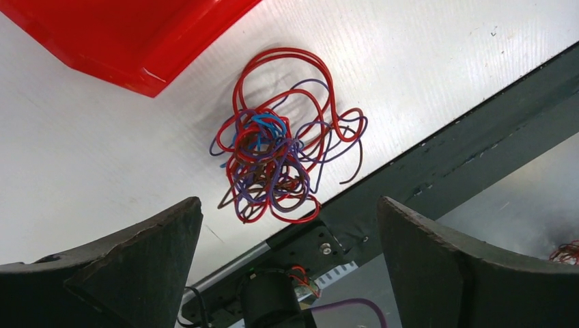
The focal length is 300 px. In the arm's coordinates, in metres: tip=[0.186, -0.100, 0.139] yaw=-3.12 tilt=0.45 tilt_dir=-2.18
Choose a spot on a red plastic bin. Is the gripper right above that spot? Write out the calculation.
Red plastic bin: pixel (129, 41)
Spot straight below the gripper: (258, 128)
Error right in the image: about -0.079 m
Error up in the image: about 0.067 m
Image right, in the arm's axes = (cos(yaw), sin(yaw)) = (cos(-3.12), sin(-3.12)) = (-1.000, -0.022)
Image up, in the arm's axes = (-sin(yaw), cos(yaw)) = (0.022, -1.000)
Move = error right * image right + error up * image up = -0.079 * (-1.000, -0.022) + 0.067 * (0.022, -1.000) = (0.080, -0.065) m
New position = tip + move = (0.186, -0.100) + (0.080, -0.065) = (0.266, -0.165) m
Distance to move = sqrt(0.080^2 + (-0.065)^2) = 0.103 m
Lined up (within 0.02 m)? 0.103 >= 0.02, so no
